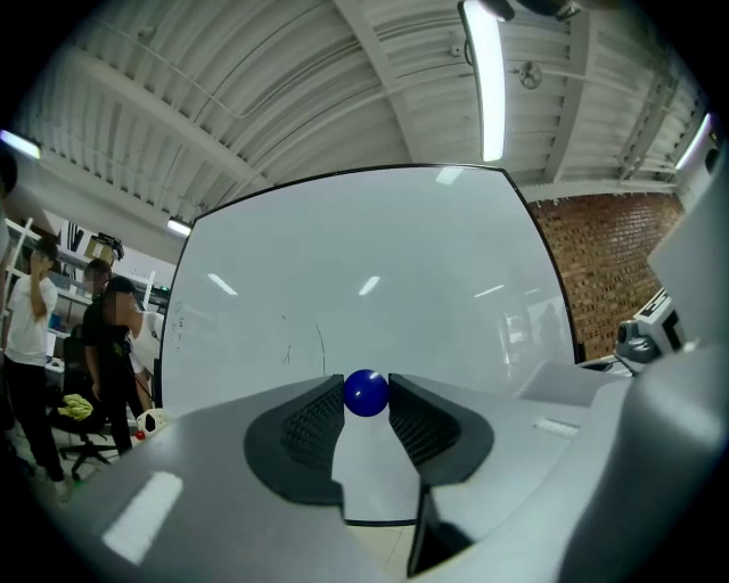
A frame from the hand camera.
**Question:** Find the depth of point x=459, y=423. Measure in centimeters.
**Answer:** 5 cm.

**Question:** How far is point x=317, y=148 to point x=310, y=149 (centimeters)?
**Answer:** 7 cm.

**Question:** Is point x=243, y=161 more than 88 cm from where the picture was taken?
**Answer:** Yes.

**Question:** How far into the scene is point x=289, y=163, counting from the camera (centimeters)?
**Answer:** 138 cm.

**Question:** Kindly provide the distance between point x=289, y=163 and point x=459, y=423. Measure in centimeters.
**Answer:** 203 cm.

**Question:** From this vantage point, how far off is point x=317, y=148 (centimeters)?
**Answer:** 129 cm.

